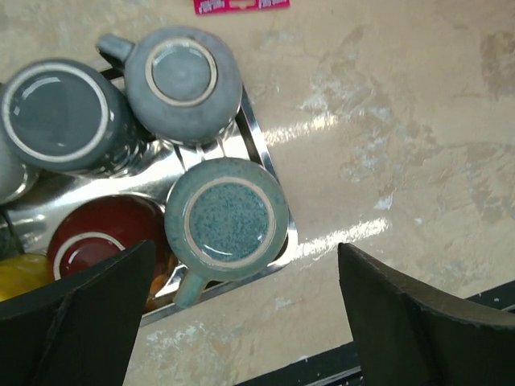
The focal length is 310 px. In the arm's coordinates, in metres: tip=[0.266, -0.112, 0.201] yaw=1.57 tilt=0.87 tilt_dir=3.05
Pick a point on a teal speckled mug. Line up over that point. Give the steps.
Teal speckled mug: pixel (228, 213)
Going straight down, the gripper lands at: (236, 229)
Offset right in the image: about -0.006 m
Offset up in the image: about 0.013 m
Image right, in the arm's axes = (cos(yaw), sin(yaw)) = (cos(1.57), sin(1.57)) = (0.001, 1.000)
Image up, in the arm's axes = (-sin(yaw), cos(yaw)) = (-1.000, 0.001)
Move = offset right * image right + offset up * image up = -0.006 * (0.001, 1.000) + 0.013 * (-1.000, 0.001) = (-0.013, -0.006) m
New position = tip + move = (0.266, -0.112) + (-0.013, -0.006) = (0.253, -0.118) m
Length of the move = sqrt((-0.013)^2 + (-0.006)^2) = 0.014 m
Lined up before the move (within 0.02 m)? 0.014 < 0.02, so yes
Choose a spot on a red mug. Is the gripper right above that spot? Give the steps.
Red mug: pixel (109, 224)
Going straight down, the gripper lands at: (236, 229)
Offset right in the image: about -0.101 m
Offset up in the image: about 0.003 m
Image right, in the arm's axes = (cos(yaw), sin(yaw)) = (cos(1.57), sin(1.57)) = (0.001, 1.000)
Image up, in the arm's axes = (-sin(yaw), cos(yaw)) = (-1.000, 0.001)
Move = offset right * image right + offset up * image up = -0.101 * (0.001, 1.000) + 0.003 * (-1.000, 0.001) = (-0.003, -0.101) m
New position = tip + move = (0.266, -0.112) + (-0.003, -0.101) = (0.263, -0.213) m
Length of the move = sqrt((-0.003)^2 + (-0.101)^2) = 0.101 m
Lined up (within 0.02 m)? 0.101 >= 0.02, so no
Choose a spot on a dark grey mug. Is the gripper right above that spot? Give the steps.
Dark grey mug: pixel (68, 122)
Going straight down, the gripper lands at: (236, 229)
Offset right in the image: about -0.122 m
Offset up in the image: about 0.079 m
Image right, in the arm's axes = (cos(yaw), sin(yaw)) = (cos(1.57), sin(1.57)) = (0.001, 1.000)
Image up, in the arm's axes = (-sin(yaw), cos(yaw)) = (-1.000, 0.001)
Move = offset right * image right + offset up * image up = -0.122 * (0.001, 1.000) + 0.079 * (-1.000, 0.001) = (-0.079, -0.122) m
New position = tip + move = (0.266, -0.112) + (-0.079, -0.122) = (0.187, -0.234) m
Length of the move = sqrt((-0.079)^2 + (-0.122)^2) = 0.145 m
Lined up (within 0.02 m)? 0.145 >= 0.02, so no
